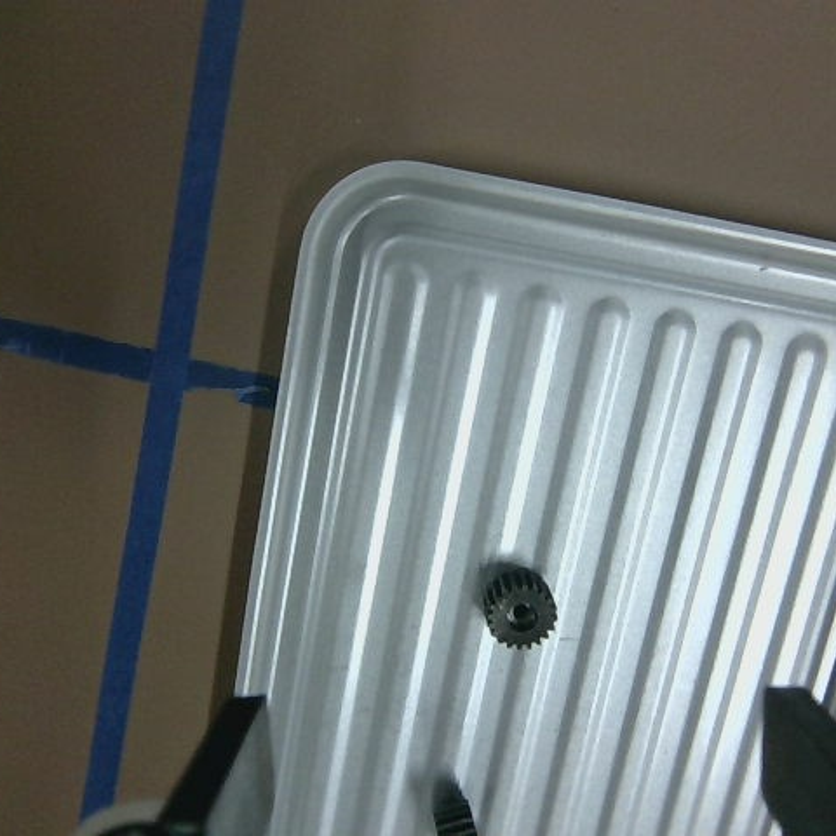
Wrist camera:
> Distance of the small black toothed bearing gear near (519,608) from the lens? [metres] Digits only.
0.247
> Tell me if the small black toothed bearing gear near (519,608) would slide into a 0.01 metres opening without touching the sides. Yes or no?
No.
